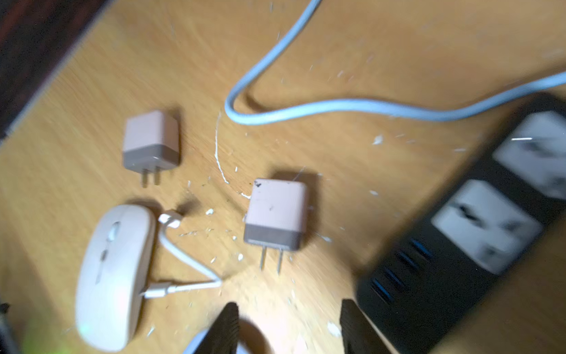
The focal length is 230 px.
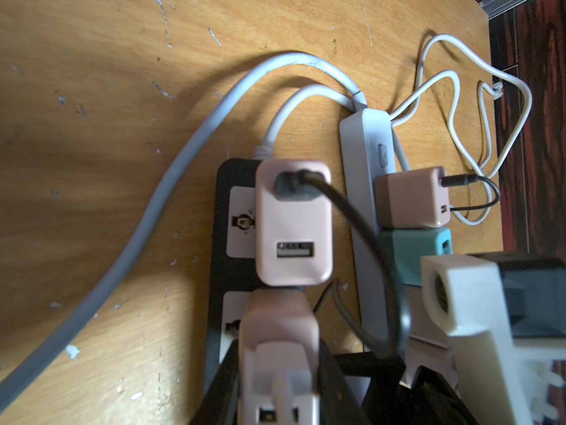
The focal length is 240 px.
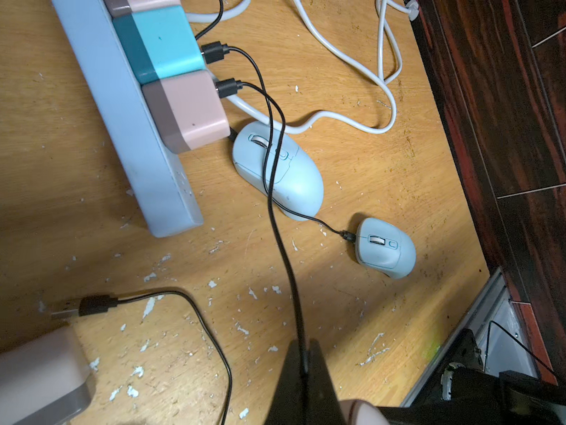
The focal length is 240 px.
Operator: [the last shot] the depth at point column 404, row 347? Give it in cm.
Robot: about 30.7 centimetres
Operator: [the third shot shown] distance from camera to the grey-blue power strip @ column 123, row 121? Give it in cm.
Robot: about 15.3 centimetres
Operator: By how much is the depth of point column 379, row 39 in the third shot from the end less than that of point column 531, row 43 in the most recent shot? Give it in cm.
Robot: 18.2 centimetres
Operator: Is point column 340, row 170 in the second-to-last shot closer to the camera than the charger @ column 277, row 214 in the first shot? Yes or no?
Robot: no
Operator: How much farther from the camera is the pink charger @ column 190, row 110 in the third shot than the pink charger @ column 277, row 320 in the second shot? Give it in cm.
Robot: 8.7 centimetres
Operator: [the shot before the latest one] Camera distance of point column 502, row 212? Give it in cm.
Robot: about 59.2 centimetres
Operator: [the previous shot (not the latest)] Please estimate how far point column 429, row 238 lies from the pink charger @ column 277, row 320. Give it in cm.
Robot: about 14.7 centimetres
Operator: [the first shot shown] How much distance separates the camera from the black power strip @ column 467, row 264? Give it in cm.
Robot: about 11.8 centimetres
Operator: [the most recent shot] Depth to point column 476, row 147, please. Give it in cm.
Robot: about 46.7 centimetres
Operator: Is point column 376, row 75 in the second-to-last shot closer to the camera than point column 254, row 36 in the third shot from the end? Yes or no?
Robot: no
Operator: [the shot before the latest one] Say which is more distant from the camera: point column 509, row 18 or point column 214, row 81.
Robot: point column 509, row 18
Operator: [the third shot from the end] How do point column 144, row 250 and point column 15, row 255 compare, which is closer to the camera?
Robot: point column 144, row 250
